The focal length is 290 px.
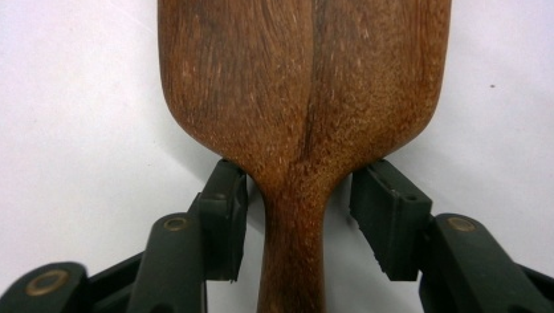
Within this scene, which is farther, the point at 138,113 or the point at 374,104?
the point at 138,113

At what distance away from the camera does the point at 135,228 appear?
0.112 m

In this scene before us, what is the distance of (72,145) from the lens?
0.114 meters

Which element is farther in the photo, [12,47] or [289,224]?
[12,47]

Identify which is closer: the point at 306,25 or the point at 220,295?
the point at 306,25

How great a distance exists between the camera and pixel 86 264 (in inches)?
4.37

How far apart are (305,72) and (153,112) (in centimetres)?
7.5

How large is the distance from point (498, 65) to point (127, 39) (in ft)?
0.485

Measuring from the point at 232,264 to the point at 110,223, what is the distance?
2.77 inches

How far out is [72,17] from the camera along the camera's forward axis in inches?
4.59

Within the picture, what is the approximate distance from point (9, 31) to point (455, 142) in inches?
7.24

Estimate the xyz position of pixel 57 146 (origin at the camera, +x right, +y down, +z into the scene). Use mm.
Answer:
(-88, -4, 114)

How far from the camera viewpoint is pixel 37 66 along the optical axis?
0.116m

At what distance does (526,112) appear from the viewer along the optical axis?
11.1 centimetres

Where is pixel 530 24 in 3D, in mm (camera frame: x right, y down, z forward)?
(99, -52, 113)

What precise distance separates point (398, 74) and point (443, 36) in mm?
14

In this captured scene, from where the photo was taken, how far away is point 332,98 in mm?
64

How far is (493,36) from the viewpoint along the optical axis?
0.371 ft

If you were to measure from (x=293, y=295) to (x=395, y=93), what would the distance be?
55 millimetres

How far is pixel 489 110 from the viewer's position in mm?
112

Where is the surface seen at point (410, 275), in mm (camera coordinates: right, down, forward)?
(32, 29, 70)
